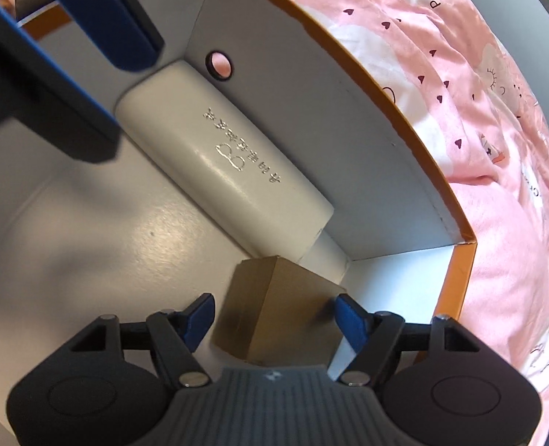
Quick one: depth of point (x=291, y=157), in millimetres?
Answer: Around 181 mm.
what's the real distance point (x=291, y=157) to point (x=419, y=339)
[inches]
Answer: About 5.5 in apart.
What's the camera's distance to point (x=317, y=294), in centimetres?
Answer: Depth: 14.7 cm.
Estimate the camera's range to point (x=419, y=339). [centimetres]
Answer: Its depth is about 7.5 cm.
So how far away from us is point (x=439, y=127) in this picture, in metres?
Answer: Its depth is about 0.257 m.
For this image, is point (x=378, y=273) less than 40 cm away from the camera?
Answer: Yes
